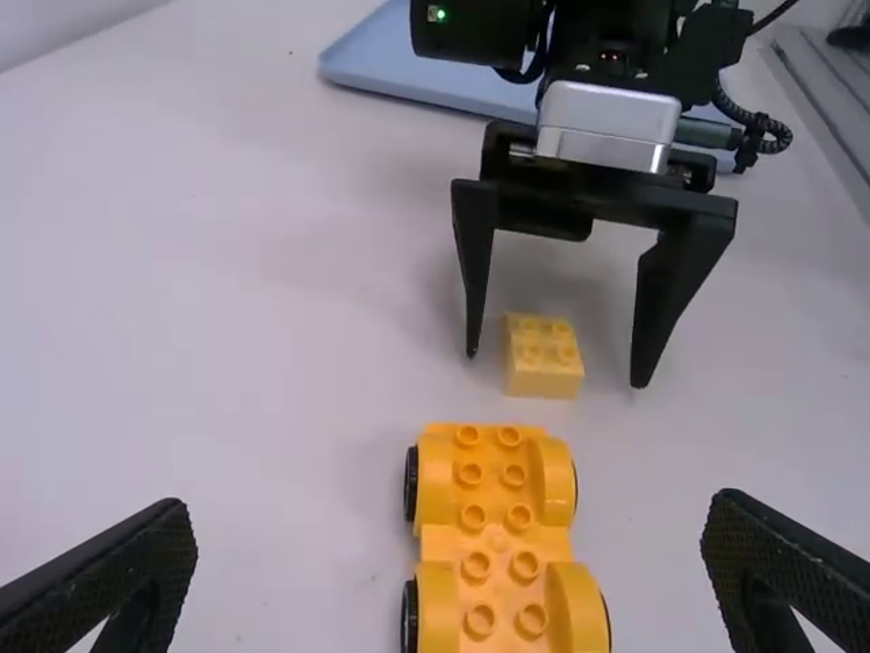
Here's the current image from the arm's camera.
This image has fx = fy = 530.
**Question:** Quick check: fingertips to the small yellow block at (545, 361), along the approach axis, how far? Give it in centimetres. Digits only.
**Answer:** 13.9

**Question:** Do we move right or left to line up with the small yellow block at (545, 361)?
**Answer:** right

